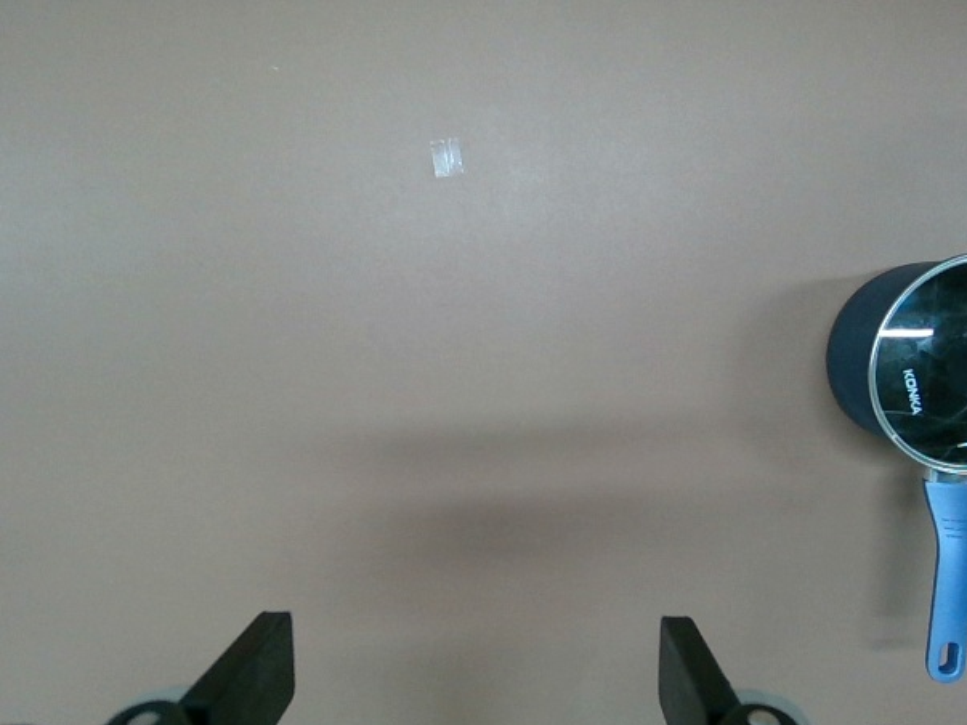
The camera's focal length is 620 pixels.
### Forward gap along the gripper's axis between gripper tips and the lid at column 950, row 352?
11.7 in.

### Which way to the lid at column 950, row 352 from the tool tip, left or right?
Right.

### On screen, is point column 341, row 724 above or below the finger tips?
Below.

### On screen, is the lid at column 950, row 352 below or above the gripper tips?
Above.

